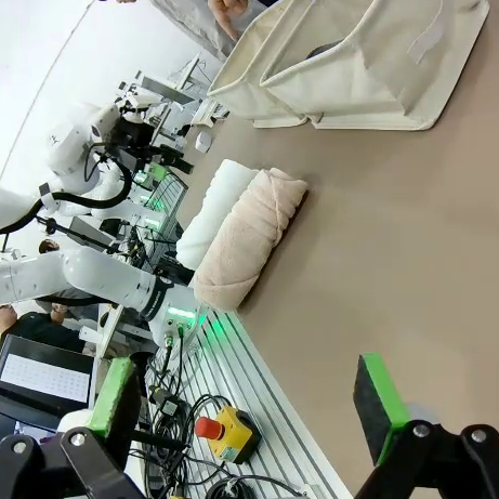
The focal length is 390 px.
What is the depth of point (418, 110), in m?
0.37
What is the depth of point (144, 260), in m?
2.11
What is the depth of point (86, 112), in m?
0.75
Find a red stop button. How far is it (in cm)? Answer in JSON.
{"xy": [214, 430], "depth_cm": 63.1}
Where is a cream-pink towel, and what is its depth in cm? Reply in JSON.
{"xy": [258, 234], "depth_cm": 53.6}
